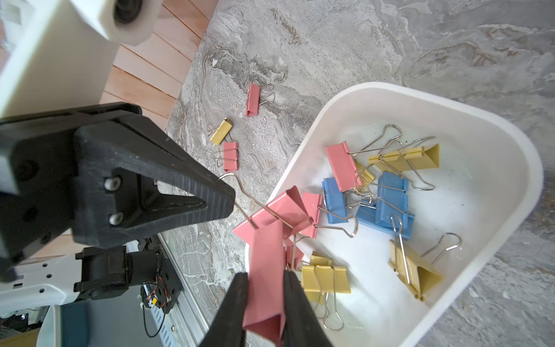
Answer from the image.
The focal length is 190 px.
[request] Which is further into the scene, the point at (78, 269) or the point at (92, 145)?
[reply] the point at (78, 269)
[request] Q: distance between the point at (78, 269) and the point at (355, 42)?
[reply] 52.9 centimetres
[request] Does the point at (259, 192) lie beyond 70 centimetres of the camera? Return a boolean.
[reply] false
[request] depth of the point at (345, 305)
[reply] 22.4 centimetres
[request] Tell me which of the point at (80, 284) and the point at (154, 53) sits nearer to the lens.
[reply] the point at (80, 284)
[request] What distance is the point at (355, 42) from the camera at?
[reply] 26.9 centimetres
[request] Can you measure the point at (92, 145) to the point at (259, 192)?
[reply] 25.0 centimetres
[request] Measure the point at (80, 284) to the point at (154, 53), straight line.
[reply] 49.3 centimetres
